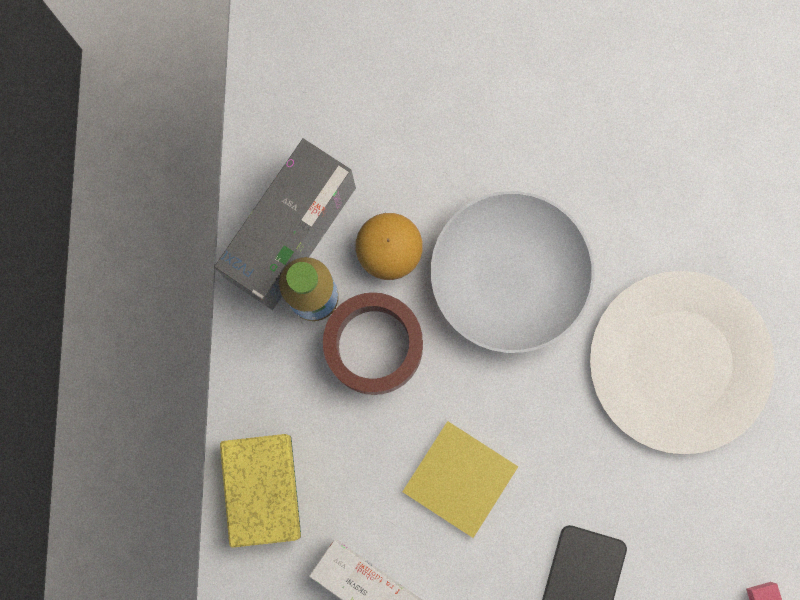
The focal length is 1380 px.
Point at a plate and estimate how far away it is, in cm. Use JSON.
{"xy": [682, 362], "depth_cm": 147.1}
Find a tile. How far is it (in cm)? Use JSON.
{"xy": [460, 479], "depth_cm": 145.4}
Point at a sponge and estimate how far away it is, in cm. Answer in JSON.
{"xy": [260, 490], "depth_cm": 142.8}
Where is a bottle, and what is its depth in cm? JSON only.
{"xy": [309, 289], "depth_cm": 134.5}
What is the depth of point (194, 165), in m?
2.23
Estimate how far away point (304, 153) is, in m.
1.42
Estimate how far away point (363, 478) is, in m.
1.47
